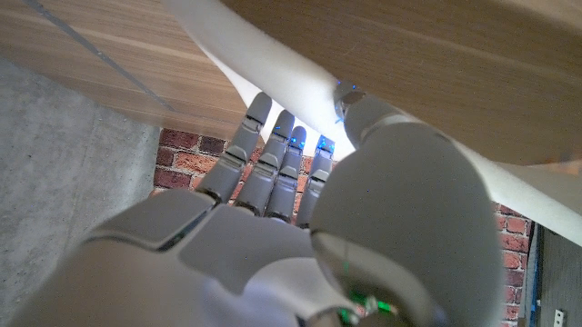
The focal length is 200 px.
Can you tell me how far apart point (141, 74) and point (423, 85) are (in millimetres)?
395

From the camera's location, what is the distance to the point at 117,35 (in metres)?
0.23

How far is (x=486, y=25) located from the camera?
14.3 cm

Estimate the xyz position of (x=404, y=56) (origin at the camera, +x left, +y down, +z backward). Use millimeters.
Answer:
(-99, -96, -183)

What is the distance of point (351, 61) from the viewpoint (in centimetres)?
20.0

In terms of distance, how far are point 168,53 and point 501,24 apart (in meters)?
0.31

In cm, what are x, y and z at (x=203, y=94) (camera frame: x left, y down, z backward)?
(15.9, -12.4, -35.2)

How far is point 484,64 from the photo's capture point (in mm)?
178

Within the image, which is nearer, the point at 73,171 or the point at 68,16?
the point at 68,16

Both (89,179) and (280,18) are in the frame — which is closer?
(280,18)

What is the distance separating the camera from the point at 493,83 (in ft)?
0.65

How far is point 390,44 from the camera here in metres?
0.17

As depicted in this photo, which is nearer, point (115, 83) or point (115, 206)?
point (115, 83)

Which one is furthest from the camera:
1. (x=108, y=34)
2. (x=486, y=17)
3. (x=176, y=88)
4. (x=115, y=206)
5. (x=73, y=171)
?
(x=115, y=206)

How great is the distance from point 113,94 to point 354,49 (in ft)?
1.66

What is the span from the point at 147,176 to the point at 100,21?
0.60 meters

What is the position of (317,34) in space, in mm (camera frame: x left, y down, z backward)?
(-20, -109, -174)

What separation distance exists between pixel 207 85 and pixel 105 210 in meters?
0.58

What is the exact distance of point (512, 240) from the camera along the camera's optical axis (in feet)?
2.84

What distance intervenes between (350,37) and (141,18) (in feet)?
0.64

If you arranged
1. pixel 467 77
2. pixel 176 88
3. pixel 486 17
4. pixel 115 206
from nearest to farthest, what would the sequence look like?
1. pixel 486 17
2. pixel 467 77
3. pixel 176 88
4. pixel 115 206

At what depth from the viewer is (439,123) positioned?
11.83 inches

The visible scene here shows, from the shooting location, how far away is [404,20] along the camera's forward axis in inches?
5.84
